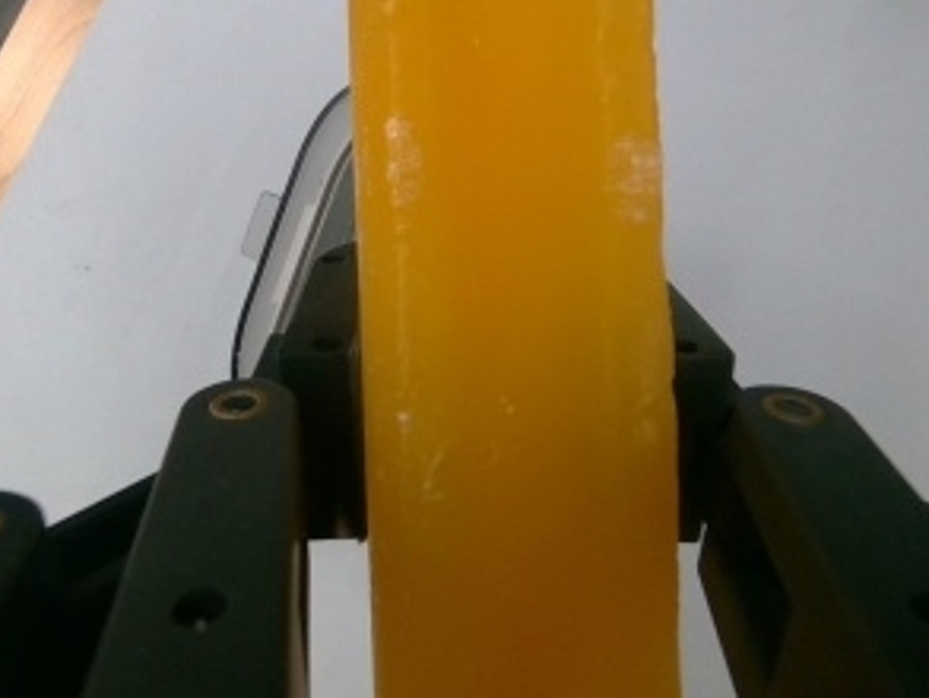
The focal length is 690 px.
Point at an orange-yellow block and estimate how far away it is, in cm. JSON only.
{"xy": [518, 344], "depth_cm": 7.5}
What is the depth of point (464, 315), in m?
0.075
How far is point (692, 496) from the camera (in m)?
0.084
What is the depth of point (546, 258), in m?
0.076
